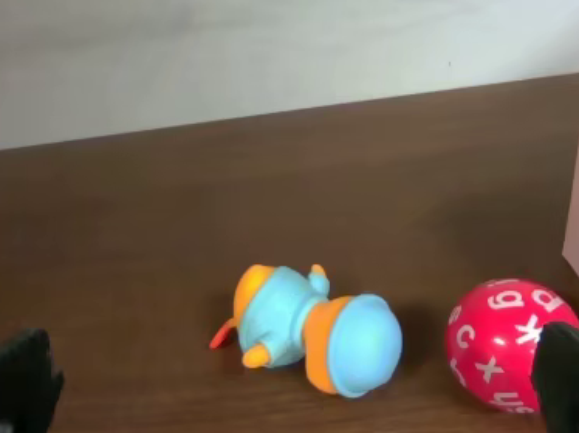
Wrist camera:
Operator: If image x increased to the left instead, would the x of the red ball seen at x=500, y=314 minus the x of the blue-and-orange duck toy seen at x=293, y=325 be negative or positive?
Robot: negative
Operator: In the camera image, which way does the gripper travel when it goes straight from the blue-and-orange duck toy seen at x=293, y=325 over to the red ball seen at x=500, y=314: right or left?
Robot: right
